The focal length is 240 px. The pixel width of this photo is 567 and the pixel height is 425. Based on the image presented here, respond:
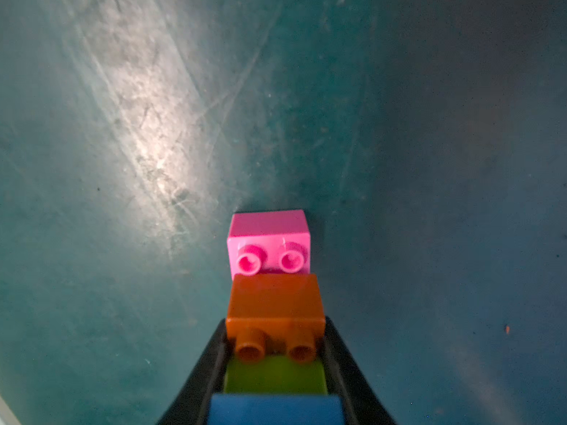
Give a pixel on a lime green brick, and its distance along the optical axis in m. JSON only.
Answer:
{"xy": [275, 377], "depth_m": 0.075}

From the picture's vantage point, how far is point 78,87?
8.1 centimetres

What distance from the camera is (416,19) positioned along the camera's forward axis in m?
0.084

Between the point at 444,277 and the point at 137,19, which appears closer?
the point at 137,19

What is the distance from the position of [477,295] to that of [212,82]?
165 mm

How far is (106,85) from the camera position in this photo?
0.081 metres

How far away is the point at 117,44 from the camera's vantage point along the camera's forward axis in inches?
3.02

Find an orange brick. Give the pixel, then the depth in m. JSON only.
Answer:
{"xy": [272, 309], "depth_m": 0.079}

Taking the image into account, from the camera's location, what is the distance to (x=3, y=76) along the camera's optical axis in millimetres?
77

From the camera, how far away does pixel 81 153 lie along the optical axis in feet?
0.294

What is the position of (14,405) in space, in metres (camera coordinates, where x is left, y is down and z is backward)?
(0.170, 0.114, -0.147)

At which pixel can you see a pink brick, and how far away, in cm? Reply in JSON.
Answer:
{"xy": [269, 234], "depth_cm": 9.1}

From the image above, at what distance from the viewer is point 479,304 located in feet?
0.470

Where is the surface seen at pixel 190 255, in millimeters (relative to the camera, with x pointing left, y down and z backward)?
(44, 18, -113)

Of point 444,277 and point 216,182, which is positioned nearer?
point 216,182

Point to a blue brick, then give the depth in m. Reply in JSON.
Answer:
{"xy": [275, 411], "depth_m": 0.059}

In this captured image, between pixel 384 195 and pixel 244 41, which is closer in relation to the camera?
pixel 244 41

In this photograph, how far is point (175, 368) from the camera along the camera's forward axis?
0.144 metres

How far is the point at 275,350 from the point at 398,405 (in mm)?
151

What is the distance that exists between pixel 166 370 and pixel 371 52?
0.182 metres

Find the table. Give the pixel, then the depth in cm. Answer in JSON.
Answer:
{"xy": [72, 257], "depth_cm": 10.8}

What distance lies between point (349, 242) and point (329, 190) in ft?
0.090
